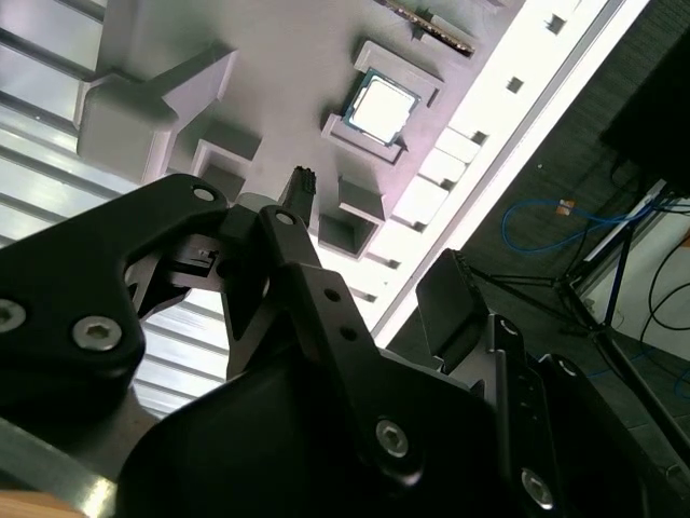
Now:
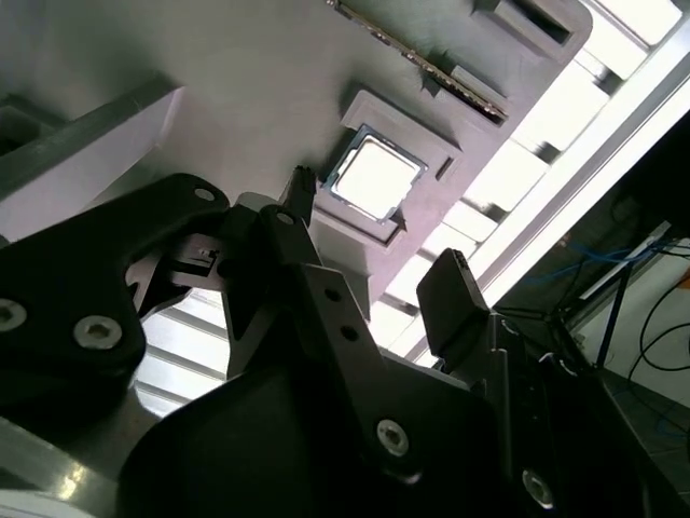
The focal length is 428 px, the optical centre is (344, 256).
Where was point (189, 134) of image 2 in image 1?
[240, 86]
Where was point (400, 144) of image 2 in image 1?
[398, 81]
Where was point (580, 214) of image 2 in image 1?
[545, 133]
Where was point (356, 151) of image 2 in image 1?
[366, 89]
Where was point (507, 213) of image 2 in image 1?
[487, 136]
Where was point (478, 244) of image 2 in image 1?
[466, 165]
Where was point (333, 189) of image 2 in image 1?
[351, 120]
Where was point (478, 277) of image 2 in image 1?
[469, 194]
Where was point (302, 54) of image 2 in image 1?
[322, 18]
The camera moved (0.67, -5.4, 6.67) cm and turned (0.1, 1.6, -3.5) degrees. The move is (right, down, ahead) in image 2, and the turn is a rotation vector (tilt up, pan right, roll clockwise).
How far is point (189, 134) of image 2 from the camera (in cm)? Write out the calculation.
In image 1: (240, 86)
Lens distortion: small
Corrected for the turn = (240, 86) rotated by (-0.1, -1.6, 3.5) degrees = (238, 79)
Disparity in y = 79 - 134 = -55 px
Pixels from centre = 79 - 256 = -177 px
Depth = (focal length · move down - pixels from centre · move ahead) / disparity = (428 · (-5.4) - (-177) · 6.67) / (-55) = (-2311.2 - (-1180.59)) / (-55) = -1130.61 / (-55) = 20.6 cm
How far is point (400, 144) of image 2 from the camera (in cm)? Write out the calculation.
In image 1: (398, 81)
Lens distortion: small
Corrected for the turn = (398, 81) rotated by (-0.1, -1.6, 3.5) degrees = (396, 86)
Disparity in y = 86 - 144 = -58 px
Pixels from centre = 86 - 256 = -170 px
Depth = (focal length · move down - pixels from centre · move ahead) / disparity = (428 · (-5.4) - (-170) · 6.67) / (-58) = (-2311.2 - (-1133.9)) / (-58) = -1177.3 / (-58) = 20.3 cm
